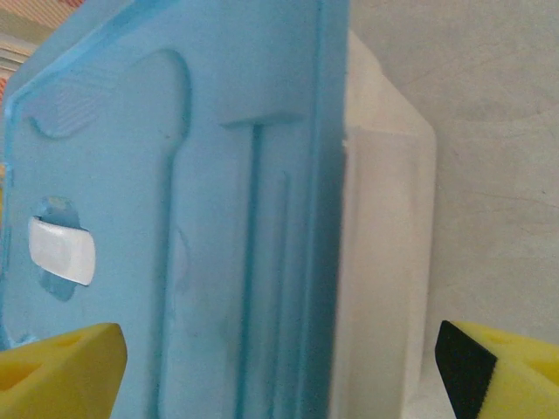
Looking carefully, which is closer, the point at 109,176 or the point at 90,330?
the point at 90,330

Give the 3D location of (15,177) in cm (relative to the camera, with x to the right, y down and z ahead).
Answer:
(-19.1, -2.4, 25.0)

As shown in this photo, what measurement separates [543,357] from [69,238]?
7.31 inches

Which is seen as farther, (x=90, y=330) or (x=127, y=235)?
(x=127, y=235)

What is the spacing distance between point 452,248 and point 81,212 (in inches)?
8.39

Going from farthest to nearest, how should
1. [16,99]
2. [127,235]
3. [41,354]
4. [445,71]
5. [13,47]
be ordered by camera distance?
[13,47] > [16,99] > [445,71] > [127,235] > [41,354]

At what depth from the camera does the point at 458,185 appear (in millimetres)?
214

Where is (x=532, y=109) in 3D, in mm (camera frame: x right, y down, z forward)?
(143, -56, 190)

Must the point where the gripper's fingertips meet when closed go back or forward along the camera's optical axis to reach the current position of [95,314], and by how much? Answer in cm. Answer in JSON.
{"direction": "forward", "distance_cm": 6.0}

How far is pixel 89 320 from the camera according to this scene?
157 mm

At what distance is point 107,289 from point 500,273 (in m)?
0.209

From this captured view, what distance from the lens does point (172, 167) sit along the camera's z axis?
117mm

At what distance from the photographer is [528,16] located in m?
0.192

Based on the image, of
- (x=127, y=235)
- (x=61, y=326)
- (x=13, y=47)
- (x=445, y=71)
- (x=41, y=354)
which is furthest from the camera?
(x=13, y=47)

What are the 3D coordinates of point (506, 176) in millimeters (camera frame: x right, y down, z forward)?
(134, -20, 197)

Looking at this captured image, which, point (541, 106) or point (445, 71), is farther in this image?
point (445, 71)

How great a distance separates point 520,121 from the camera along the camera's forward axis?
0.634ft

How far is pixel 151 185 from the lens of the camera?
124 mm

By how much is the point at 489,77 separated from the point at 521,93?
2.1 centimetres

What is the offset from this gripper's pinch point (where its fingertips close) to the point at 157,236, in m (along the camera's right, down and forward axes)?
(-0.043, -0.026, 0.028)

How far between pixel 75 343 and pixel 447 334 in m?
0.091

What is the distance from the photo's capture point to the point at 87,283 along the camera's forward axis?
0.515 feet

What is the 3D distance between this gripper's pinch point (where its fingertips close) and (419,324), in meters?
0.166

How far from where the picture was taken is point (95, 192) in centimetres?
15.5

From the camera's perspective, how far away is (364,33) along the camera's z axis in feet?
0.856

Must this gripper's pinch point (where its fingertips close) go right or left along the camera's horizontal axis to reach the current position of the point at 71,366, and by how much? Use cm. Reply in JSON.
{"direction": "left", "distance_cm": 4.4}

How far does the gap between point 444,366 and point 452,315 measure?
0.142 metres
